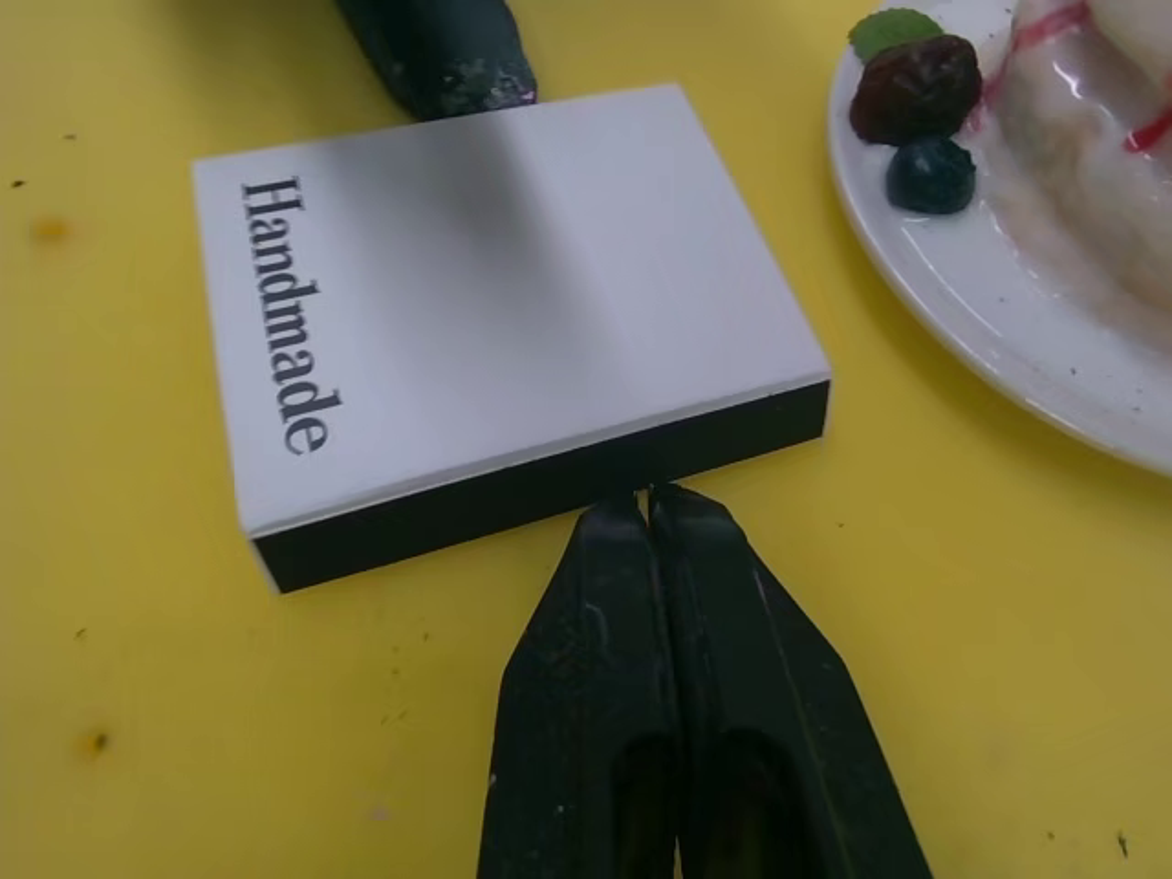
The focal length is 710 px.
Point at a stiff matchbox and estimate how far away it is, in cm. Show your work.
Position in the image: (489, 321)
Edge pixels: (220, 379), (785, 285)
Apparent span = √((785 − 220)² + (379 − 285)²) = 573 px
Real span ≈ 8.3 cm
Distance from the camera = focal length × real span / apparent span = 710 × 8.3 / 573 = 10.3 cm
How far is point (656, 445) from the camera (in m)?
0.100
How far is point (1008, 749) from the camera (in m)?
0.094
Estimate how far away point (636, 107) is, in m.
0.124
